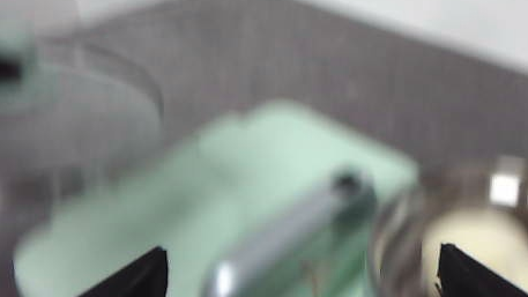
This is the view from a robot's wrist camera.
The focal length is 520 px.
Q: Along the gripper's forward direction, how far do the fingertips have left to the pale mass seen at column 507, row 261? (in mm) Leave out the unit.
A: 123
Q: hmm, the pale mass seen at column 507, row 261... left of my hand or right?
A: right
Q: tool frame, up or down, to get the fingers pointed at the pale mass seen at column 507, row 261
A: down
